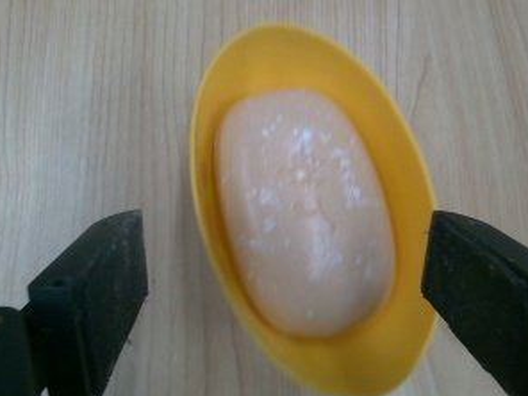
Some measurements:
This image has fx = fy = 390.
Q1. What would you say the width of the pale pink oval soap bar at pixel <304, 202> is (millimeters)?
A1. Maybe 56 millimeters.

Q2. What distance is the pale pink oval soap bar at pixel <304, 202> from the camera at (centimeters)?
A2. About 12.8 centimeters.

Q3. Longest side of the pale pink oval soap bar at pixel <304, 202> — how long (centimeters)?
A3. My estimate is 8.7 centimeters.

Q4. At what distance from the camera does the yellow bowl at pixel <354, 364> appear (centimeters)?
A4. The yellow bowl at pixel <354, 364> sits about 12.3 centimeters away.

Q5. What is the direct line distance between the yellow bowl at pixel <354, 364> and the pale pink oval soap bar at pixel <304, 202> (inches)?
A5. Straight line: 2.1 inches.

